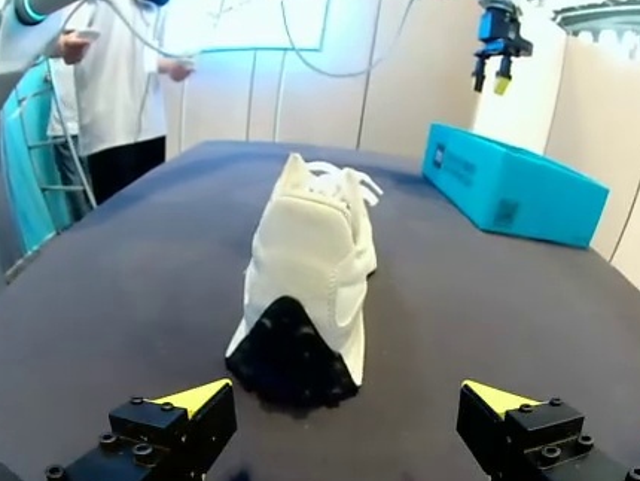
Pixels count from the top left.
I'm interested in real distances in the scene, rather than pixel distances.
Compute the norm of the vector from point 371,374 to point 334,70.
Approximately 192.3 centimeters
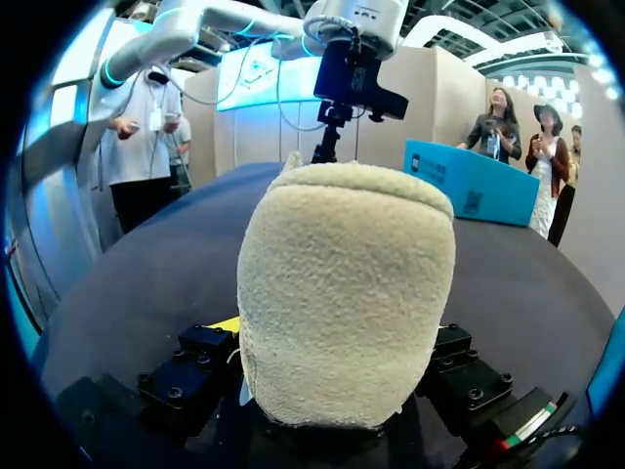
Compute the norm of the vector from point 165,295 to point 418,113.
Approximately 186.0 centimeters
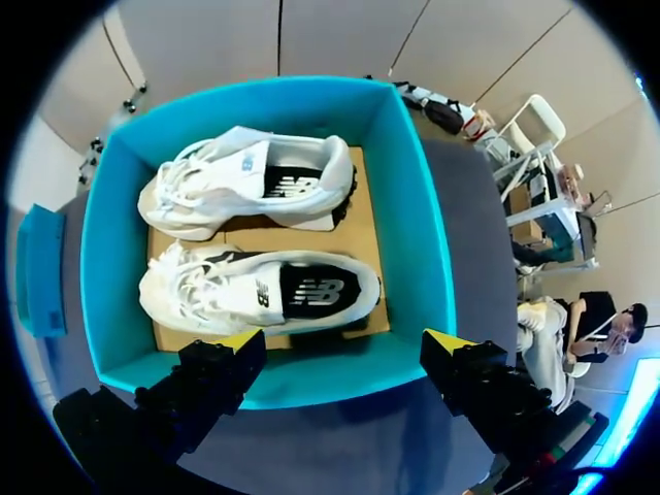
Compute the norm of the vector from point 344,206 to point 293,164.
Approximately 8.8 centimeters
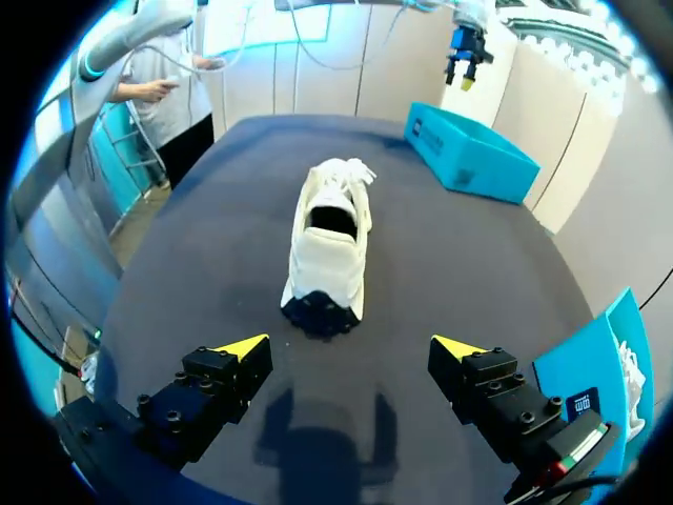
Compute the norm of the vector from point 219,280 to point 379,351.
Approximately 21.8 centimeters
